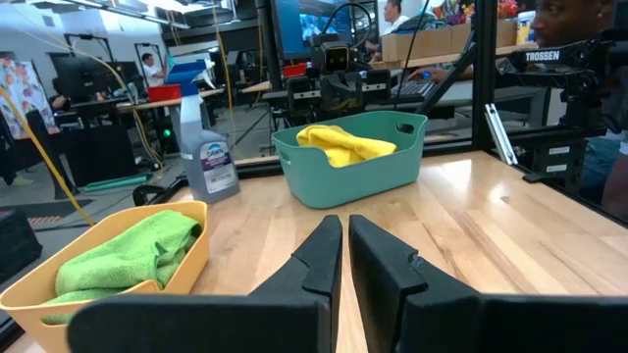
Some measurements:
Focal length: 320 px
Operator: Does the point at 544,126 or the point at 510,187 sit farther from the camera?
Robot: point at 544,126
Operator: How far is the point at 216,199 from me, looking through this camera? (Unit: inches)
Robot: 26.7
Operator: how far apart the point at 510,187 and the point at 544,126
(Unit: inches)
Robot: 15.0
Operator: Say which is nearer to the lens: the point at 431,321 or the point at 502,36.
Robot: point at 431,321
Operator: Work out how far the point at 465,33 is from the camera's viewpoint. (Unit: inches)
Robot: 91.9
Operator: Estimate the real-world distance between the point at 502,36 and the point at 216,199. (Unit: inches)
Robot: 107.2
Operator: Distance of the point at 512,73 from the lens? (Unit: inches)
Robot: 35.1
